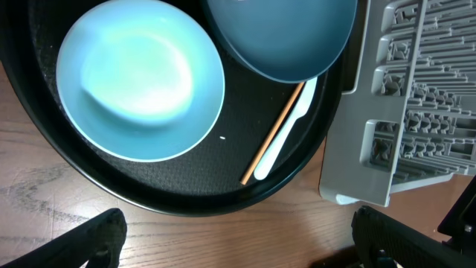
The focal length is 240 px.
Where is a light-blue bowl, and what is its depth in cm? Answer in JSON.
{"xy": [141, 77], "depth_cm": 21.5}
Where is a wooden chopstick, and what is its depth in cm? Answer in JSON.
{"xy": [296, 92], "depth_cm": 31.3}
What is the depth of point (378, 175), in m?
0.31
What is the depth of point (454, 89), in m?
0.56
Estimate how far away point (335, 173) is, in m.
0.36
